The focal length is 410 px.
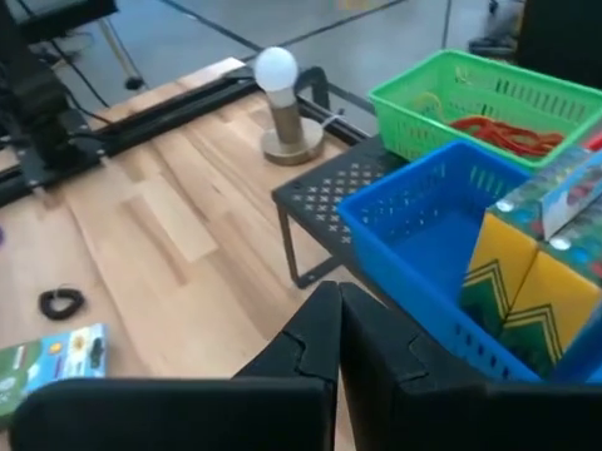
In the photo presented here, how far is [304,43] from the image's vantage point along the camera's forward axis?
3013 mm

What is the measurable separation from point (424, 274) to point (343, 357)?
0.191m

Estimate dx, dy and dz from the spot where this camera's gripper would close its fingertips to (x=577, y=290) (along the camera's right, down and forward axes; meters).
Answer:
(0.091, 0.005, 0.039)

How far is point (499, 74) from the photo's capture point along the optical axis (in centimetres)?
34.9

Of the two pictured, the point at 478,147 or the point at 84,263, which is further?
the point at 84,263

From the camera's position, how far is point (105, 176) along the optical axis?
0.646m

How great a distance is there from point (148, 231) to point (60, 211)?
0.162 metres

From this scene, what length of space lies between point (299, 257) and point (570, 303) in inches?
13.41

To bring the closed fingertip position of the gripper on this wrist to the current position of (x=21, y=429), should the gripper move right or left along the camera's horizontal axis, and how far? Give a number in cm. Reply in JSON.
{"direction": "left", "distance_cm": 3.6}

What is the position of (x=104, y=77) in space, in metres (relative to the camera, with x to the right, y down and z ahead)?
(-1.403, -1.062, 2.907)

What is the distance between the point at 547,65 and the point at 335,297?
8.078 feet

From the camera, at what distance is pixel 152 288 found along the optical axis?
472mm

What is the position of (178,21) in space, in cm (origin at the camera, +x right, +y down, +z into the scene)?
(-109.3, -182.3, 363.4)

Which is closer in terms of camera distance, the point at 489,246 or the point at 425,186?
the point at 489,246

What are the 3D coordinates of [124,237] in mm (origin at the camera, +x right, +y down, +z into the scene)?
(-234, 16, 540)

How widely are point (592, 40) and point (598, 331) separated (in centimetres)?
218.9

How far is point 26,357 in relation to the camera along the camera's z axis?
0.397 metres

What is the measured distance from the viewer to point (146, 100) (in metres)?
0.797

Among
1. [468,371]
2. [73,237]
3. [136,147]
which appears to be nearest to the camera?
[468,371]

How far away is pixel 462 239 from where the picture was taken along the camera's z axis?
0.938 feet

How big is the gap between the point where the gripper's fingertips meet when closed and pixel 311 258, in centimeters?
36.4

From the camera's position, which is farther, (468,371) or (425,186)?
(425,186)

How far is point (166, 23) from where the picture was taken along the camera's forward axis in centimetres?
364.1

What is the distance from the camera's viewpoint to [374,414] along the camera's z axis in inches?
2.76

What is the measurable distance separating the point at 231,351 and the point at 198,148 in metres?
0.377

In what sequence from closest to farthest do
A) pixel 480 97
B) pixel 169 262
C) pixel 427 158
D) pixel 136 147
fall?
pixel 427 158
pixel 480 97
pixel 169 262
pixel 136 147

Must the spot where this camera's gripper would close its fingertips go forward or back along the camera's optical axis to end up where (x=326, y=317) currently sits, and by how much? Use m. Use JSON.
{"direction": "back", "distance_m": 0.027}
